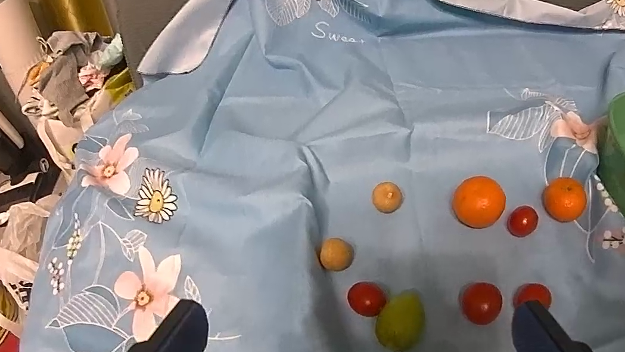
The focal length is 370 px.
camera depth of the yellow-green oval fruit at pixel (400, 321) (mm): 237
width of the yellow-green oval fruit at pixel (400, 321) in scene (mm): 32
estimated depth of the wrinkled blue floral cloth at pixel (298, 85) (mm): 459
